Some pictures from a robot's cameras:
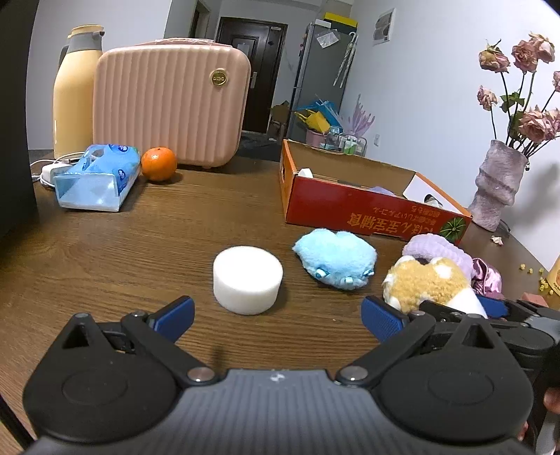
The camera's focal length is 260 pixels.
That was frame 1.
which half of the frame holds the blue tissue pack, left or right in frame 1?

left

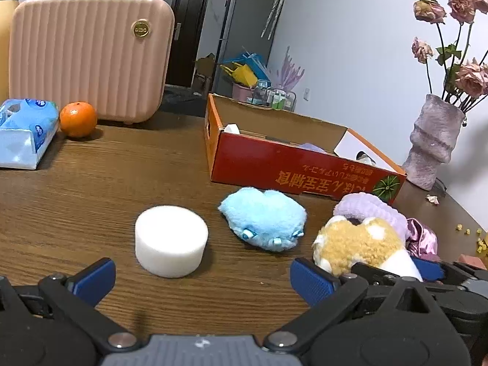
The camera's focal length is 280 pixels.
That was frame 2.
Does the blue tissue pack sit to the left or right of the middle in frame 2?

left

